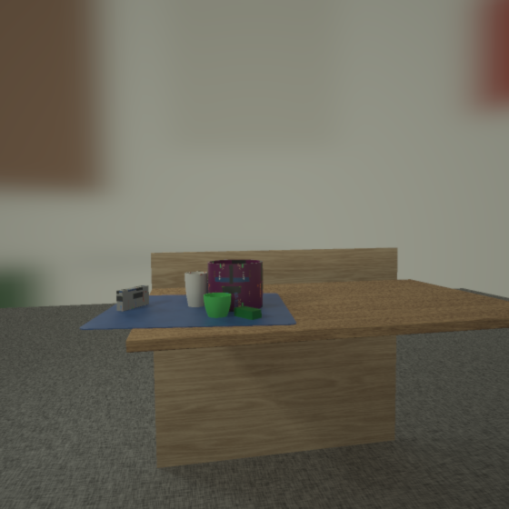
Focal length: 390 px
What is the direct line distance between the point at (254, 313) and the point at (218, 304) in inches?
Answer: 3.7 in
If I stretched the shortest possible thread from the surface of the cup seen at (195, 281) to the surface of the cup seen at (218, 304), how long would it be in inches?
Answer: 3.6 in
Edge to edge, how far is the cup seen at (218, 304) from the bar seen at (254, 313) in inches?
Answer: 0.5 in
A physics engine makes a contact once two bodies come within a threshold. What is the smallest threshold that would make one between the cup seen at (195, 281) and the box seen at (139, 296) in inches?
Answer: 4.7 in
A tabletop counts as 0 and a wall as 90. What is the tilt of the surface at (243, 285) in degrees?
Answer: 89 degrees
